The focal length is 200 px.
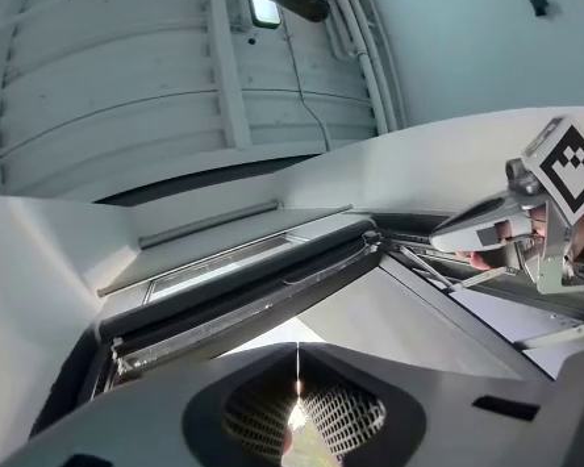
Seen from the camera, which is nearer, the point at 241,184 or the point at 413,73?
the point at 241,184

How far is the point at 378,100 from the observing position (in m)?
1.537

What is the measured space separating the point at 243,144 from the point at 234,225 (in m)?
0.580

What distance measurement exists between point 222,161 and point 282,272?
0.956 m

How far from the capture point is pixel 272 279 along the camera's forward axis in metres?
0.387

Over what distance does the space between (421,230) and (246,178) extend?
2.998 feet

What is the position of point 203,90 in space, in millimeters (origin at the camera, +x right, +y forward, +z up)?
(-622, 1179, 997)

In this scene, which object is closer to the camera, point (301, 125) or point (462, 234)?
point (462, 234)

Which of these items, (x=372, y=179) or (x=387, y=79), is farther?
(x=387, y=79)

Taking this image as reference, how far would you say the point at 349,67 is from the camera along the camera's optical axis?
5.747ft

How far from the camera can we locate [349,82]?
1764 mm

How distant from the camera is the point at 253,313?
35.6 cm

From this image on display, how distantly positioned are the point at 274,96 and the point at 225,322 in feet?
5.418

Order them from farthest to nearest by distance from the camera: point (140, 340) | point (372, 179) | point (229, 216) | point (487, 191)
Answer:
point (229, 216) > point (372, 179) > point (487, 191) > point (140, 340)

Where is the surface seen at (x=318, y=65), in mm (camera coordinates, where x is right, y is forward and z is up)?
(233, 1584, 1605)

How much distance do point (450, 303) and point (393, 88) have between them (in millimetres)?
2135

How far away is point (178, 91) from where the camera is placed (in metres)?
1.105

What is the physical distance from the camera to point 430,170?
418mm

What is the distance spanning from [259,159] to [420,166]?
0.983 meters

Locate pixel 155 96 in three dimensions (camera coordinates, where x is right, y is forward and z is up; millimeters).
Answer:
(-898, 1045, 903)

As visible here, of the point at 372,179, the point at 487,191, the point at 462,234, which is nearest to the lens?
the point at 462,234

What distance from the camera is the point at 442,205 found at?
0.417m

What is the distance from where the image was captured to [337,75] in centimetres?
169.1
